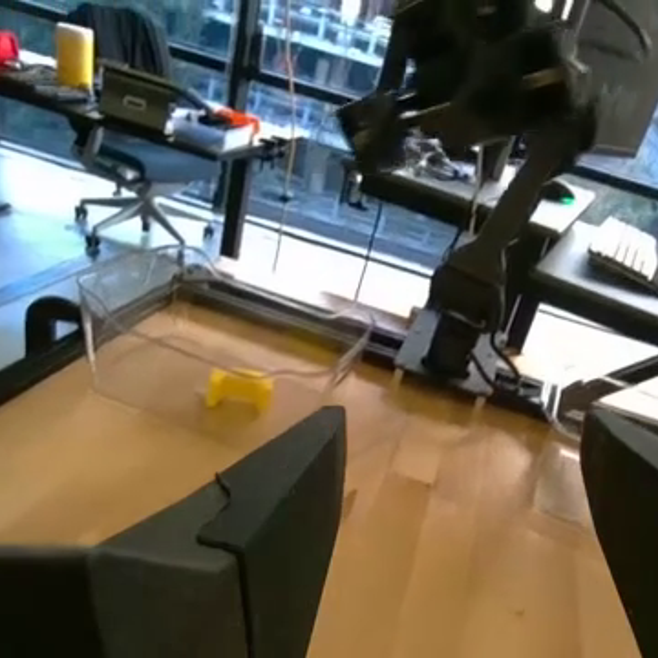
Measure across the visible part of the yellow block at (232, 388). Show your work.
True span ≈ 6.6 cm
Endpoints: (208, 387), (273, 392)
Span in the image = √((273 - 208)² + (392 - 387)²) = 65 px
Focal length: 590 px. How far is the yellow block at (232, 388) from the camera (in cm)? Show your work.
Distance = focal length × true span / span in the image = 590 × 6.6 / 65 = 59.9 cm
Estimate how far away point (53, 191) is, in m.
3.549
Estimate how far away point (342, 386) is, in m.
0.706
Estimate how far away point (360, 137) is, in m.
0.485
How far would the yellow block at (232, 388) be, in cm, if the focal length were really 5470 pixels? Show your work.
Distance = focal length × true span / span in the image = 5470 × 6.6 / 65 = 555.4 cm
